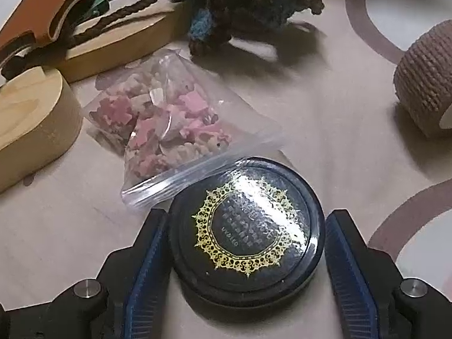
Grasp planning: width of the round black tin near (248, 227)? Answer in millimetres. Something like 45 millimetres.
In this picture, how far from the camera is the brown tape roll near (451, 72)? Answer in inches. Around 4.1 inches.
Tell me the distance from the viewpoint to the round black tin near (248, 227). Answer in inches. 3.9 inches, roughly.
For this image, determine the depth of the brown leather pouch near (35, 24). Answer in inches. Roughly 5.7 inches.
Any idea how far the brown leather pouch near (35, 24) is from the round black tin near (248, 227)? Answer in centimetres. They're about 13.4 centimetres apart.
